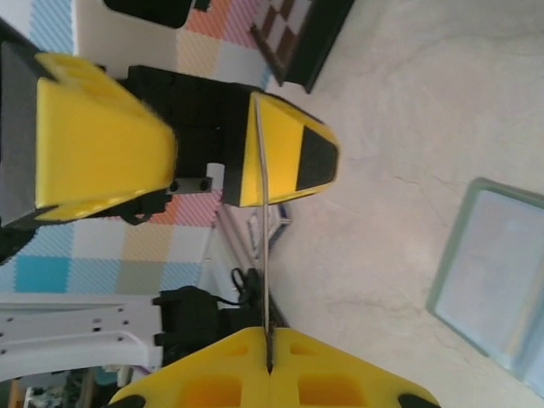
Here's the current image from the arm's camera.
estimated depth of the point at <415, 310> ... 321mm
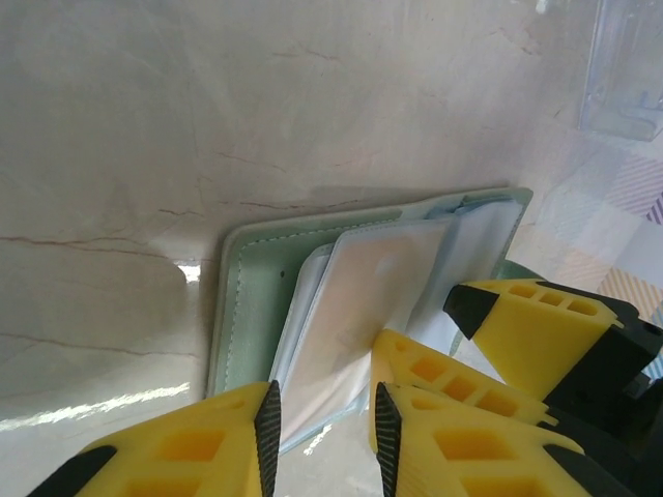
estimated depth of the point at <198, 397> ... 111mm
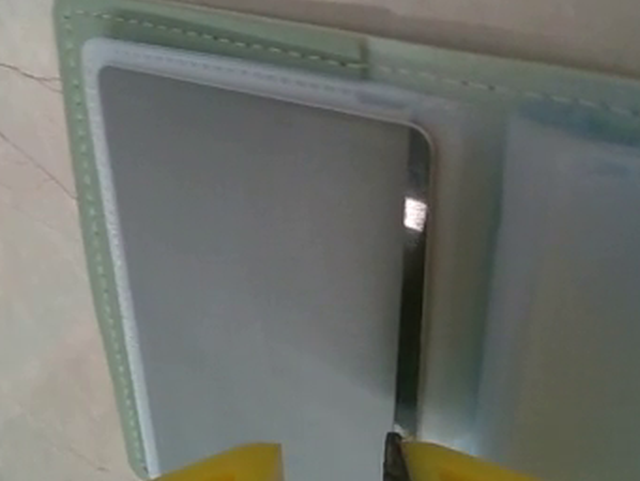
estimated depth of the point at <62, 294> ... 159mm
